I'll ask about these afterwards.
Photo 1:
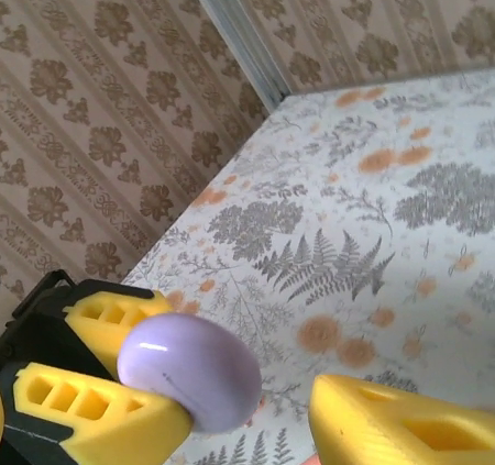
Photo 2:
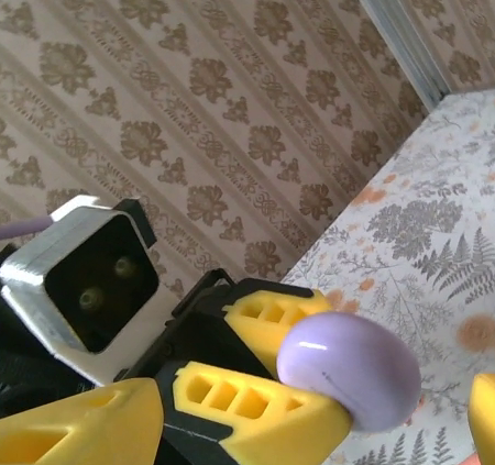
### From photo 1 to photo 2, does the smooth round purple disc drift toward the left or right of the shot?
Right

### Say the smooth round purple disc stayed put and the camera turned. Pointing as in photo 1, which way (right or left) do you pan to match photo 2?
Left

